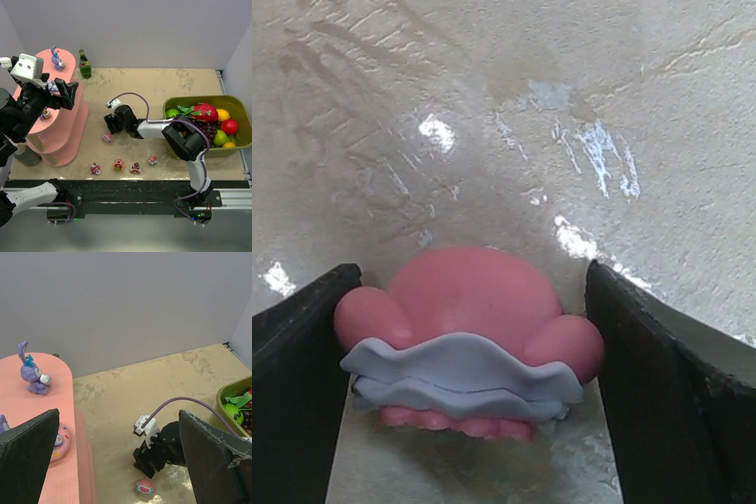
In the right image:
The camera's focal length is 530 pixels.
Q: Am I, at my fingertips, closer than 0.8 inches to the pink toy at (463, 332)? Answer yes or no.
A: No
